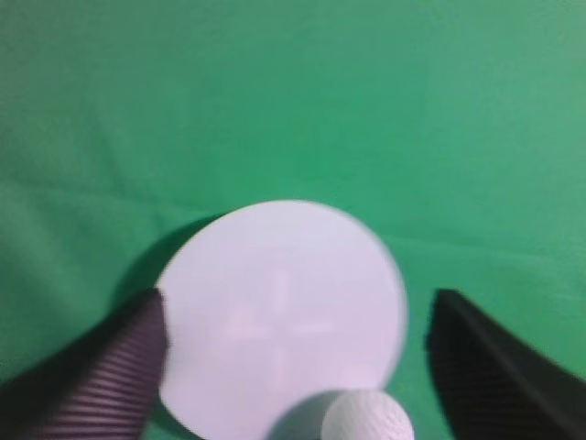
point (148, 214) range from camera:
8.7 in
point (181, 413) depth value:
8.4 in
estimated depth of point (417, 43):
8.7 in
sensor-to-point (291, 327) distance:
8.6 in
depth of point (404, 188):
8.8 in
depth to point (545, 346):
8.9 in
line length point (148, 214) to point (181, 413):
3.7 in
